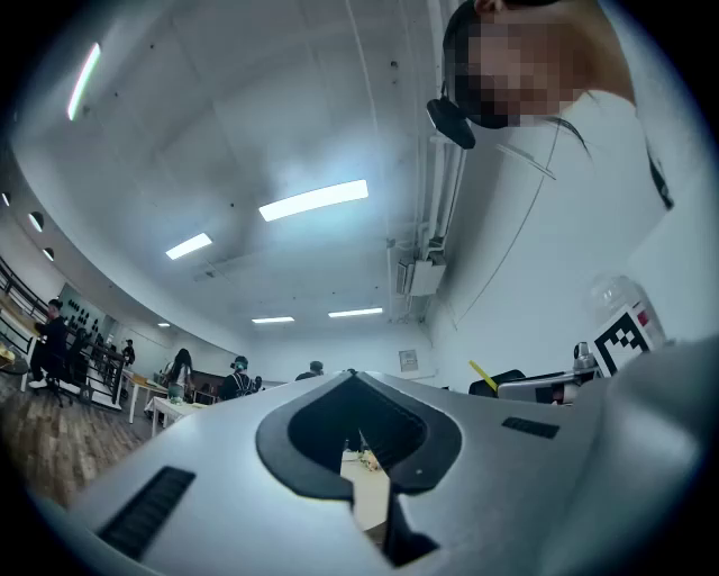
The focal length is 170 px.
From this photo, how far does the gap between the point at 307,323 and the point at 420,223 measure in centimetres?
466.2

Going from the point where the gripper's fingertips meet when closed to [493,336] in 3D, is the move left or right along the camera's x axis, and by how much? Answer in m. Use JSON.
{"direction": "right", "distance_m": 1.703}

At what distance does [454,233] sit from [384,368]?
12.371ft

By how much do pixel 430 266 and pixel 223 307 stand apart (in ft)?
18.50

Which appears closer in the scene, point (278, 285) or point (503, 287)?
point (503, 287)

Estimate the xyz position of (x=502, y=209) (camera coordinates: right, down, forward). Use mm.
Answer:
(1543, -829, 1384)

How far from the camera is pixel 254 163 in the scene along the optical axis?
1.84m

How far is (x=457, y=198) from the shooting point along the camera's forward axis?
2.26 m

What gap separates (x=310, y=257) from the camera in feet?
9.87

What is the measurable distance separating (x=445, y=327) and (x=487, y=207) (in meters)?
2.54

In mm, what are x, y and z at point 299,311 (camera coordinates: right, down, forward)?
(-1760, 710, 4869)

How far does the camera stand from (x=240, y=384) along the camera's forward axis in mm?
1632

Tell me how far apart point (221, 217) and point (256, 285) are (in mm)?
1874

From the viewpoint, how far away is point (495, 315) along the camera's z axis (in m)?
1.71

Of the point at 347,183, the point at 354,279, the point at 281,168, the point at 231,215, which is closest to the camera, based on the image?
the point at 347,183

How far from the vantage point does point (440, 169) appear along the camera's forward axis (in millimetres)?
1317

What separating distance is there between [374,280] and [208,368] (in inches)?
268.32

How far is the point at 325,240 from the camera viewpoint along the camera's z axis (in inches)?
119.55

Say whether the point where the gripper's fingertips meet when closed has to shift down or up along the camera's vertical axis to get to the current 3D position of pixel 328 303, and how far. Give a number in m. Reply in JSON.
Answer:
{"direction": "down", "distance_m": 0.382}

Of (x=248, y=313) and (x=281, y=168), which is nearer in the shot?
(x=281, y=168)

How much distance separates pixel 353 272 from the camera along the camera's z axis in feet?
12.02

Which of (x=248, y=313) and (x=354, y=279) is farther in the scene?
(x=248, y=313)

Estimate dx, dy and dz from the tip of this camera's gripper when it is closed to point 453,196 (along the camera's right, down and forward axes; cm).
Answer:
(102.6, -104.6, 145.7)

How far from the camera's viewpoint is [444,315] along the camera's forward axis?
3.39m

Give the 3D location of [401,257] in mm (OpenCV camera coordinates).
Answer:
(837, -586, 3174)

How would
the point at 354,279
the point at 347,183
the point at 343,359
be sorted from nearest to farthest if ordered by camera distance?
the point at 347,183 < the point at 354,279 < the point at 343,359

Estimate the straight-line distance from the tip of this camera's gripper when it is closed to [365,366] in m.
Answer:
4.92
